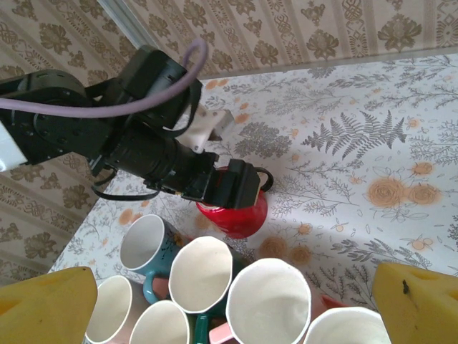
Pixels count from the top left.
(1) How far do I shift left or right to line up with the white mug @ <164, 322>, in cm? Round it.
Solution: Left 8 centimetres.
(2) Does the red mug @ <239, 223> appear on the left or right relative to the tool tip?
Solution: Right.
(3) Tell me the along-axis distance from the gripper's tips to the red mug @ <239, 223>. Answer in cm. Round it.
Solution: About 27 centimetres.
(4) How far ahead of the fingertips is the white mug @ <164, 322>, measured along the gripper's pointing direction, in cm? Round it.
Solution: About 15 centimetres.
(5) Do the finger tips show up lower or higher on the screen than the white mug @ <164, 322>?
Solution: The finger tips are higher in the image.
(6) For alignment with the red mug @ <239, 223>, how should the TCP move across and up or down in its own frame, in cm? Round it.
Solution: Right 1 centimetre / down 17 centimetres.
